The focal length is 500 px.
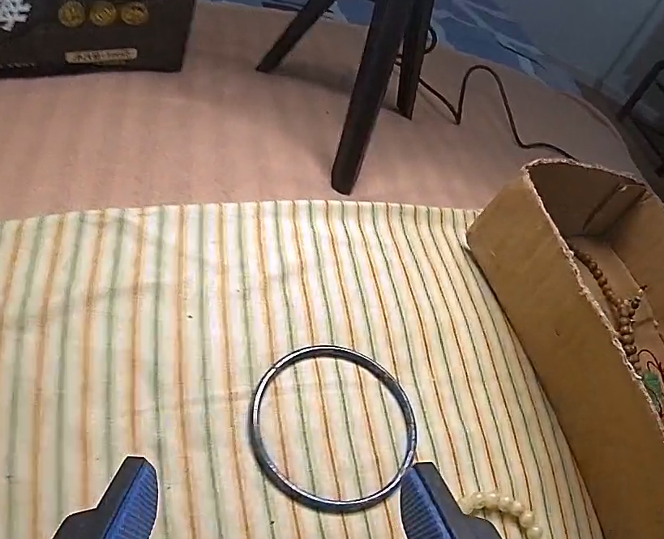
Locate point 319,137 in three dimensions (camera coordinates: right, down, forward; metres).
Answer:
(-0.007, -0.085, 0.315)

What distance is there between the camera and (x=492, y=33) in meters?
0.667

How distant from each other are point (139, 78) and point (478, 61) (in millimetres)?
371

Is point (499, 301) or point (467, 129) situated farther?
point (467, 129)

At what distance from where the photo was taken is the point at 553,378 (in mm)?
230

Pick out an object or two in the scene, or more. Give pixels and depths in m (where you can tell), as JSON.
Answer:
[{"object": "cardboard box", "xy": [533, 285], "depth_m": 0.234}, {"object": "black tripod", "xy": [391, 18], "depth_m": 0.249}, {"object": "pale yellow bead bracelet", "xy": [516, 512]}, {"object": "dark metal bangle", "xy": [332, 429]}]

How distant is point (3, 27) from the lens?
235 millimetres

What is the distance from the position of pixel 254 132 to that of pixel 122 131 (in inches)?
3.10

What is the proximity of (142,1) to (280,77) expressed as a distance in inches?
4.71

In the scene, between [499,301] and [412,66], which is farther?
[412,66]

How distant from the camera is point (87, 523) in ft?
0.251

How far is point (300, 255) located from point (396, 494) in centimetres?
11.7

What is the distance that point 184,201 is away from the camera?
239 mm

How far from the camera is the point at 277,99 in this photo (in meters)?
0.330

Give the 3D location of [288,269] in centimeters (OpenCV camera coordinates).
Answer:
(-2.0, 0.0, 23.0)

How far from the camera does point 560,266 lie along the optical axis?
0.213 m

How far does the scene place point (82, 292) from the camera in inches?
7.35

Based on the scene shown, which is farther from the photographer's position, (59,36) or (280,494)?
(59,36)
